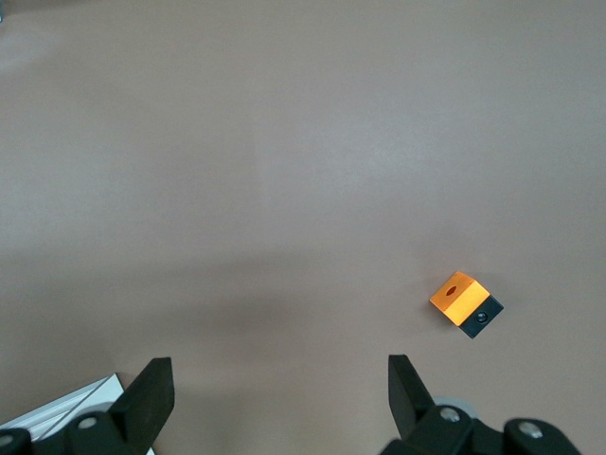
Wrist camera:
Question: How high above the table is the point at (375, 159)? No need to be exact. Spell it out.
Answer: zero millimetres

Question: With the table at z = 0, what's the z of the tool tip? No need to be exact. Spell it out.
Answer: four hundred seventy-six millimetres

